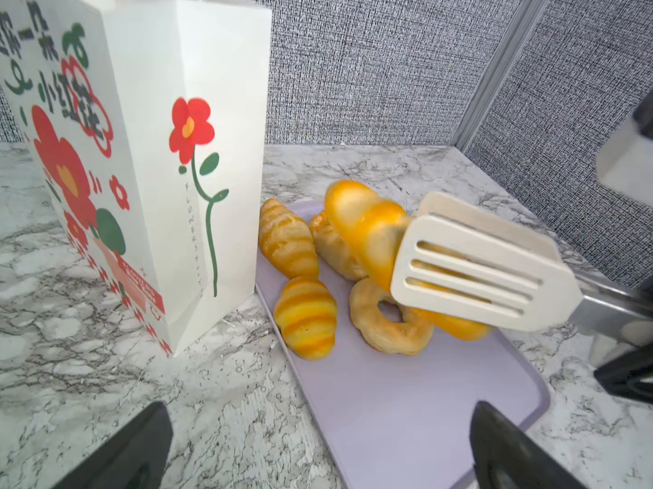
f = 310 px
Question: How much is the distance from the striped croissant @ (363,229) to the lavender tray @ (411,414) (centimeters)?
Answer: Around 21.7 cm.

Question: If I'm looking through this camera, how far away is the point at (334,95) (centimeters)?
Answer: Around 65.7 cm.

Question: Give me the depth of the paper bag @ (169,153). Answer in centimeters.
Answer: Around 19.1 cm.

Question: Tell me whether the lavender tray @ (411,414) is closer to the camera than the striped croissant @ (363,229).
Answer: Nope.

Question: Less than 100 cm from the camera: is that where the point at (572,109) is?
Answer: Yep.

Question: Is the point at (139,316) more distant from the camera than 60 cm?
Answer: Nope.

